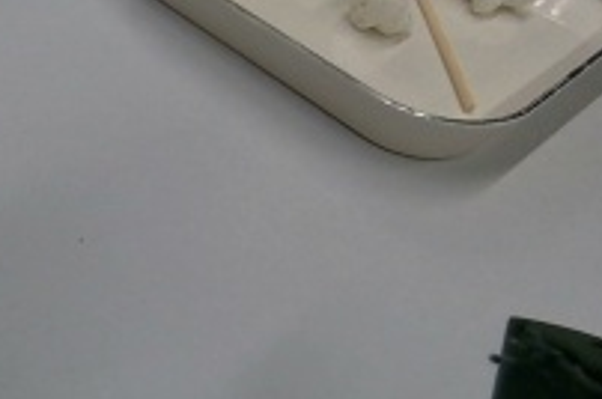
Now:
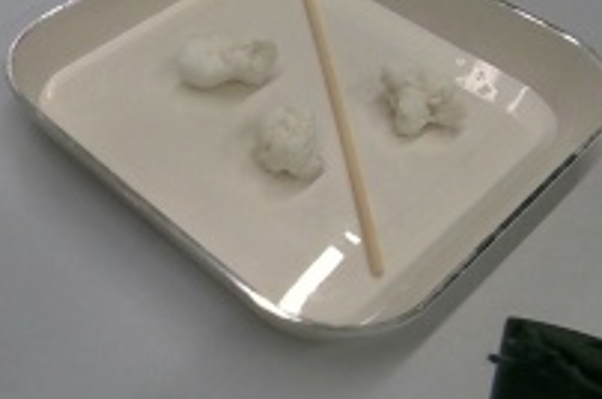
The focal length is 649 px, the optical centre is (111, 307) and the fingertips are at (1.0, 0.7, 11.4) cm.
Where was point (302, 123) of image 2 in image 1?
out of view
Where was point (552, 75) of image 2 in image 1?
out of view
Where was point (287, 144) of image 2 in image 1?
out of view
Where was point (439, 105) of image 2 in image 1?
out of view
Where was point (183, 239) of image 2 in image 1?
[300, 52]
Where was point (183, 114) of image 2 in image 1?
out of view
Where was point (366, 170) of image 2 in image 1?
[449, 34]
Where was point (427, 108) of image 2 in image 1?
out of view
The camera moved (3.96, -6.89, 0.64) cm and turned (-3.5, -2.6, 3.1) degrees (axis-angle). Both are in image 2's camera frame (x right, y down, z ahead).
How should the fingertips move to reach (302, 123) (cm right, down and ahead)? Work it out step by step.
In image 1: out of view, so can't triangulate
Depth ≈ 19.3 cm
Right of the camera = (x − centre x) × depth ÷ focal length = (302 − 111) × 19.3 ÷ 649 = 5.7 cm
Down from the camera = (y − centre y) × depth ÷ focal length = (123 − 307) × 19.3 ÷ 649 = -5.5 cm
From the fingertips = (right, down, depth) − fingertips = (5.7, -5.5, 19.3) − (1.0, 0.7, 11.4) = (4.7, -6.2, 7.9) cm
Is that point where the fingertips would close? no
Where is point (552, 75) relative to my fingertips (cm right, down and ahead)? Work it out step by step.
In image 1: out of view, so can't triangulate
Depth ≈ 21.3 cm
Right of the camera ≈ 14.7 cm
Down from the camera ≈ -7.7 cm
From the fingertips = (right, down, depth) − fingertips = (14.7, -7.7, 21.3) − (1.0, 0.7, 11.4) = (13.7, -8.4, 9.9) cm
Is that point where the fingertips would close? no
